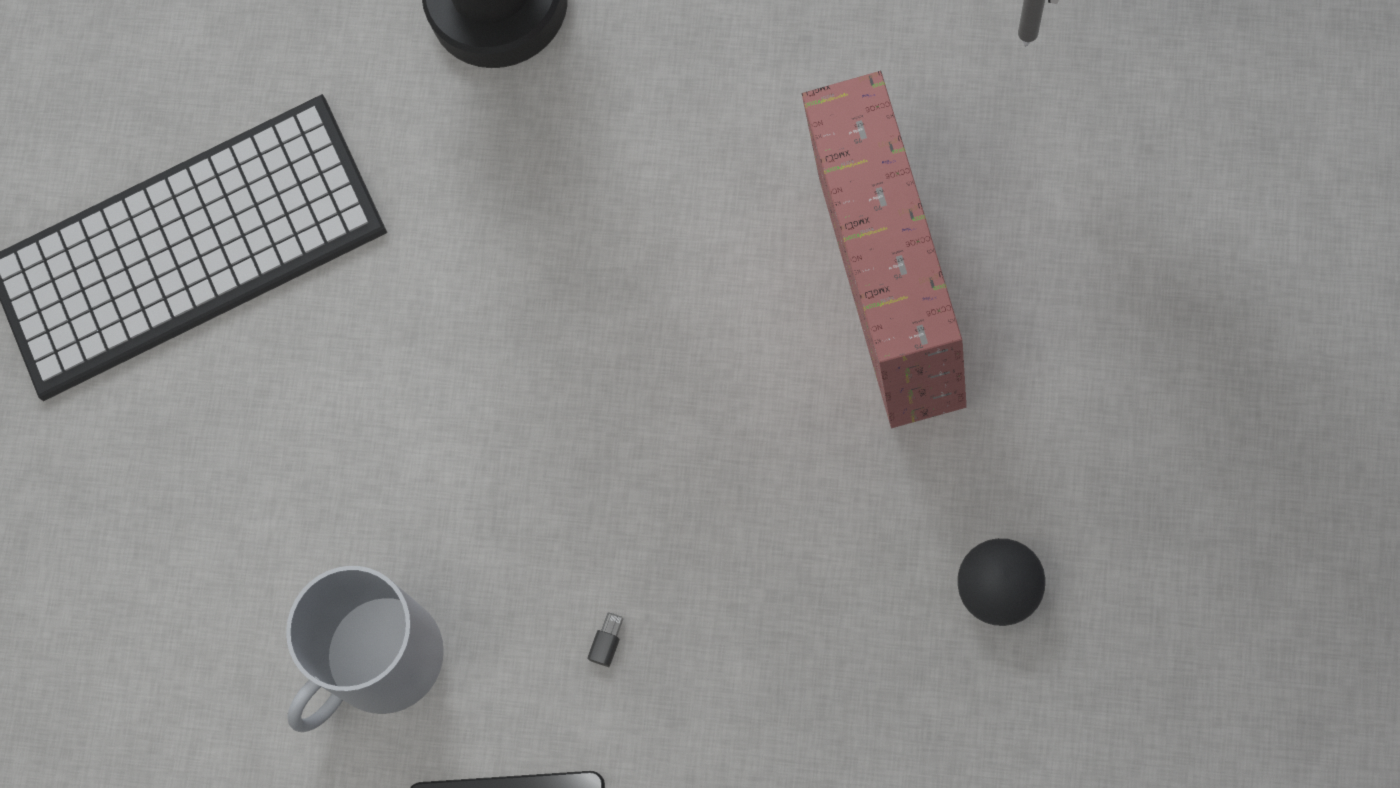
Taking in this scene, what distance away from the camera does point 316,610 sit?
172.7cm

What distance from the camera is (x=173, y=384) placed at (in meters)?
1.860

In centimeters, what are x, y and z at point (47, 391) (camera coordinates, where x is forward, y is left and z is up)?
(185.7, 51.0, 0.2)

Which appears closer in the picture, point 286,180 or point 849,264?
point 849,264

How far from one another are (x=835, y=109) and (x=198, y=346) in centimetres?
55.0

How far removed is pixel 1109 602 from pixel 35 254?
0.881m

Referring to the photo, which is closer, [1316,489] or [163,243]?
[1316,489]

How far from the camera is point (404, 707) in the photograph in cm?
175.8

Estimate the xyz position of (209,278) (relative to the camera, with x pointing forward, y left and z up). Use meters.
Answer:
(1.867, 0.385, 0.091)

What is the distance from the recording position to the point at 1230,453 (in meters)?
1.740

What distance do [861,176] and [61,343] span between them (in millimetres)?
656

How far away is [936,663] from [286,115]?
676 mm

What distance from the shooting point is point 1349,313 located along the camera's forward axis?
175.9cm

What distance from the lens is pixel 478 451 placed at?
5.948ft

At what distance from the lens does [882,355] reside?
161.9 centimetres

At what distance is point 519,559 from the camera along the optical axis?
5.855 feet
